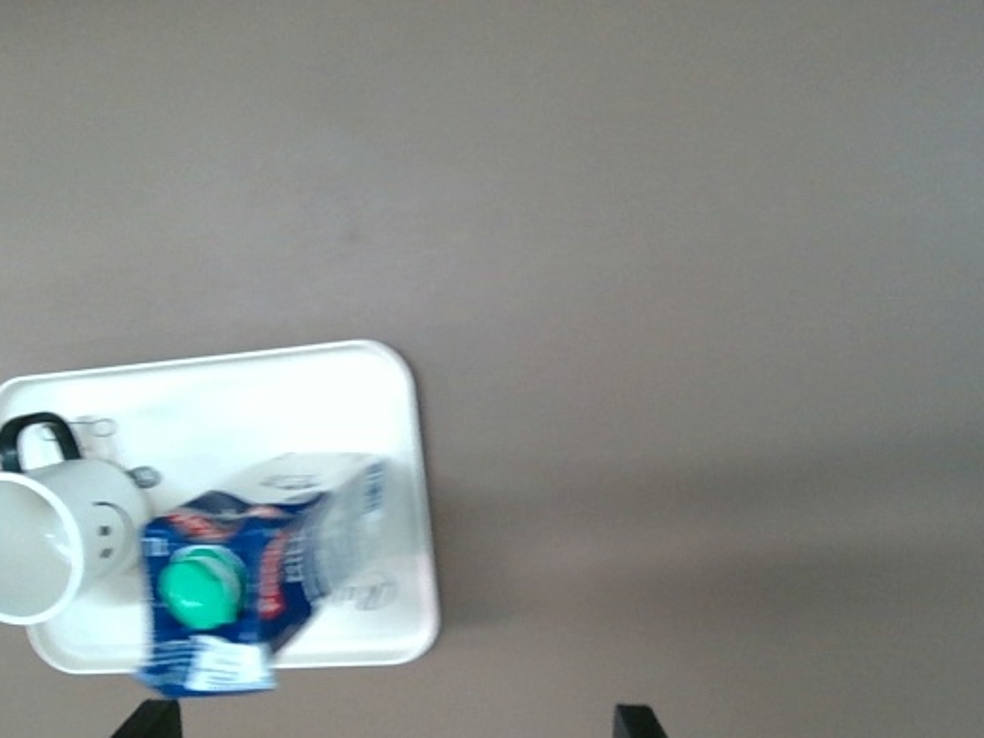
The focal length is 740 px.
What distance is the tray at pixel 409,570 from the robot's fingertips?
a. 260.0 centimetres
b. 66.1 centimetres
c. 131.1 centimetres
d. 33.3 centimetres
d. 33.3 centimetres
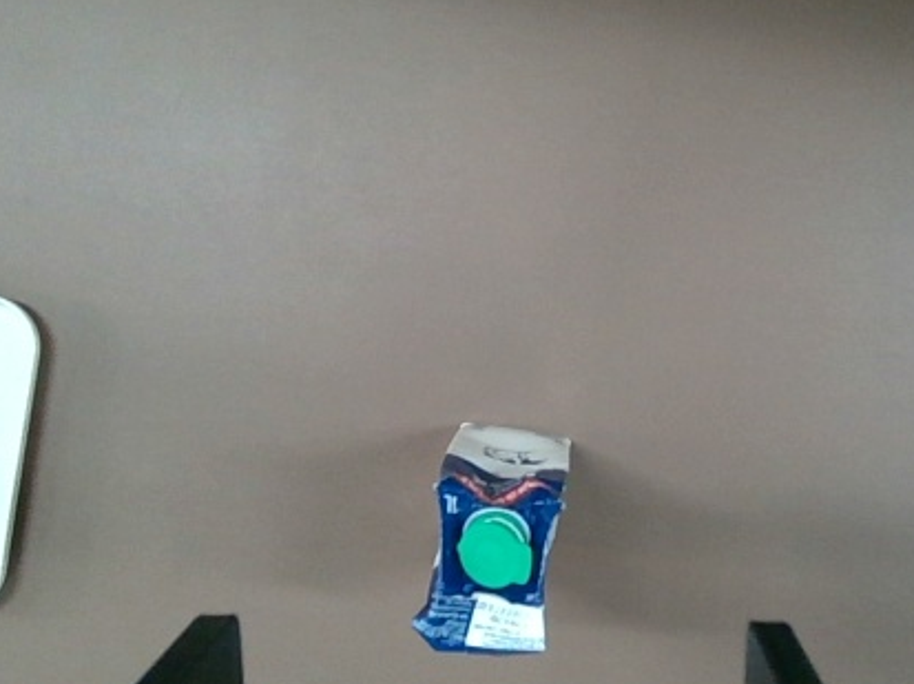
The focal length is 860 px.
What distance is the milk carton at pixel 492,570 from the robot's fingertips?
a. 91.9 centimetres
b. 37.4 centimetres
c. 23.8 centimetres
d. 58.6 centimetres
c. 23.8 centimetres
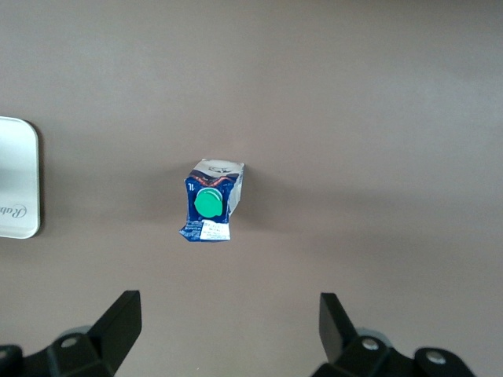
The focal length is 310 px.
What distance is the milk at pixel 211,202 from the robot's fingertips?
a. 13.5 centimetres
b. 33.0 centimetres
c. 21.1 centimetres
c. 21.1 centimetres
